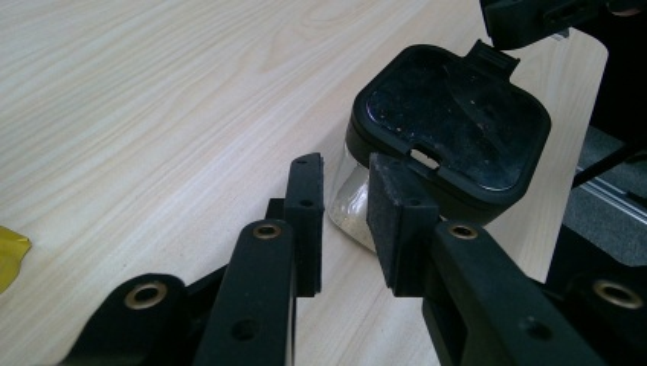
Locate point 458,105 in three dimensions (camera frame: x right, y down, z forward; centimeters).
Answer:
(5.7, -3.3, 13.9)

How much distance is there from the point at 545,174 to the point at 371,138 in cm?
19.0

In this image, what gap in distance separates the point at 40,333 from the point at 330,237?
0.14 metres

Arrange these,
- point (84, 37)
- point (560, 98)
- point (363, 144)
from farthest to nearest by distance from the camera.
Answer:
point (560, 98), point (84, 37), point (363, 144)

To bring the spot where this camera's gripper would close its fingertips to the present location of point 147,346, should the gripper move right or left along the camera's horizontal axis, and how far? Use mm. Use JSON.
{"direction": "left", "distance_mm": 36}

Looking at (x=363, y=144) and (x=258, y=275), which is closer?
(x=258, y=275)

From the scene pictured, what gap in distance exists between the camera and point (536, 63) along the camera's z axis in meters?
0.32

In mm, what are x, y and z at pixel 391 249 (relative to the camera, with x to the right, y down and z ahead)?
(17, 16, 82)

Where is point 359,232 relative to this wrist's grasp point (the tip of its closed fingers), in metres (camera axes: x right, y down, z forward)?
(0.011, 0.021, 0.075)

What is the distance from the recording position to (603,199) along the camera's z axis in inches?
42.42

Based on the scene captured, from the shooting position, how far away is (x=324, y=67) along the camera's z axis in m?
0.28

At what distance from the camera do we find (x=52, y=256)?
16.8 cm

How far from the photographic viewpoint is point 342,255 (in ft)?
0.62

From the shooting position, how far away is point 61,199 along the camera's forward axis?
0.18 meters

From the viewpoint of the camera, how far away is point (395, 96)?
137 mm

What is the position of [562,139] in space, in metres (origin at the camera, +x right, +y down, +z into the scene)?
(0.195, -0.036, 0.269)

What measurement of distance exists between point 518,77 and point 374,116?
251 millimetres

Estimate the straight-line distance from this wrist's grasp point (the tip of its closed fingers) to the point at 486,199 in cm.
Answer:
4.8

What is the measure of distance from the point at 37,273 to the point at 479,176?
0.21 metres

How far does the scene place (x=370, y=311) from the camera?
17.5 centimetres

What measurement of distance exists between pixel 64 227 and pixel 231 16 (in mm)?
221

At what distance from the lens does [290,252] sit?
0.222ft

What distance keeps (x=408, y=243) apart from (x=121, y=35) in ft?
0.96

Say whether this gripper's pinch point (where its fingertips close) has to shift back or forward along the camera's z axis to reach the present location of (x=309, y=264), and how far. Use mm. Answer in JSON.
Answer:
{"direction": "back", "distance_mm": 31}

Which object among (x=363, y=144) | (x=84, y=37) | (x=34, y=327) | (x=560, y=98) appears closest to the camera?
(x=363, y=144)

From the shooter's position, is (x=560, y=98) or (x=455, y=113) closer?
(x=455, y=113)

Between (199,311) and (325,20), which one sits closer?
(199,311)
